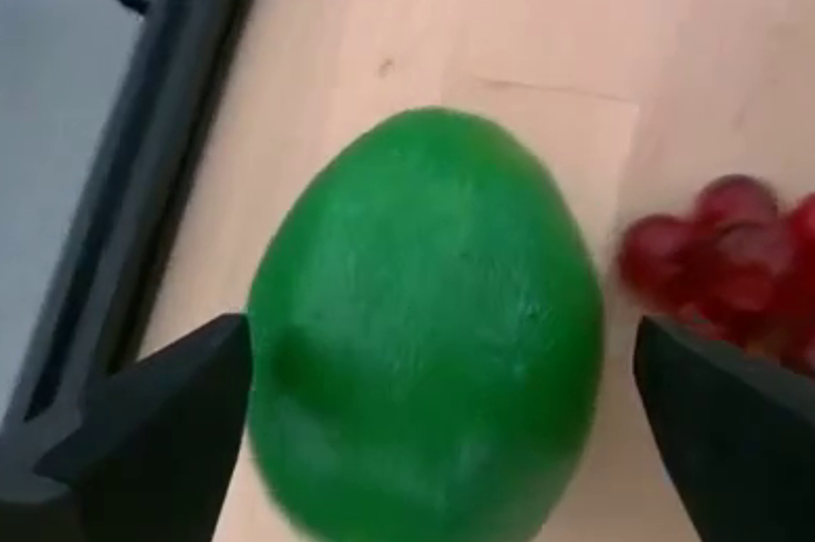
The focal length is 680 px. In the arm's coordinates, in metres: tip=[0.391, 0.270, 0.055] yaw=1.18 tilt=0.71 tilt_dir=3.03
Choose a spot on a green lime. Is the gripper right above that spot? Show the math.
Green lime: pixel (425, 337)
Where the gripper would land: (442, 356)
Gap right in the image ≈ 0.000 m
Gap up in the image ≈ 0.001 m
Image right, in the arm's axes = (cos(yaw), sin(yaw)) = (cos(1.18), sin(1.18)) = (0.381, 0.925)
Image up, in the arm's axes = (-sin(yaw), cos(yaw)) = (-0.925, 0.381)
Move = gap right × image right + gap up × image up = 0.000 × (0.381, 0.925) + 0.001 × (-0.925, 0.381) = (-0.001, 0.000) m
Goal = tip + move = (0.391, 0.270) + (-0.001, 0.000) = (0.390, 0.270) m
Length of the move = √((-0.001)² + 0.000²) = 0.001 m
Lined up (within 0.02 m)? 0.001 < 0.02, so yes
